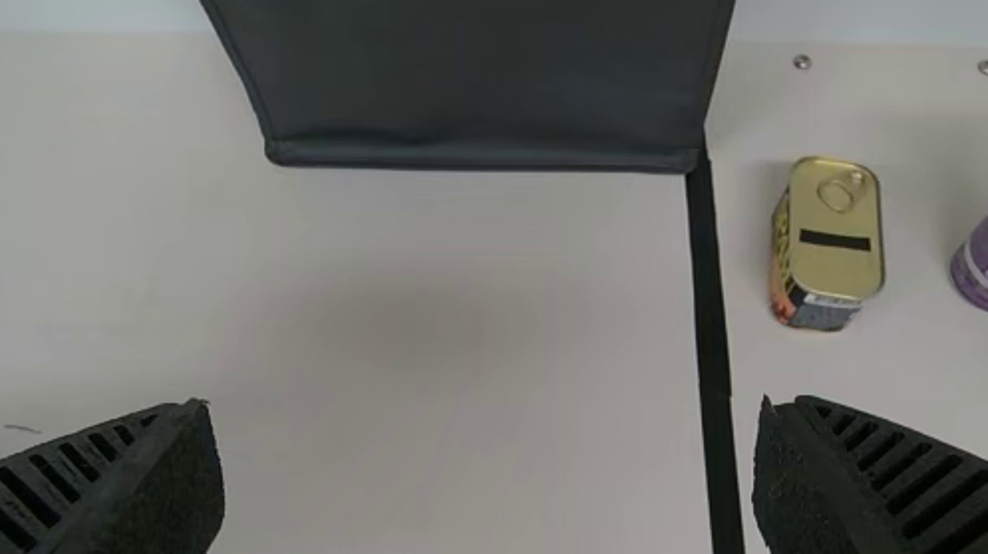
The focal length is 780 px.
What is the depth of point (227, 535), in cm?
43.0
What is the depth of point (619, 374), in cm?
47.4
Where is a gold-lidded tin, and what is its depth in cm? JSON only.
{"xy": [827, 221], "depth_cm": 46.8}
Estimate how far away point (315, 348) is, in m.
0.478
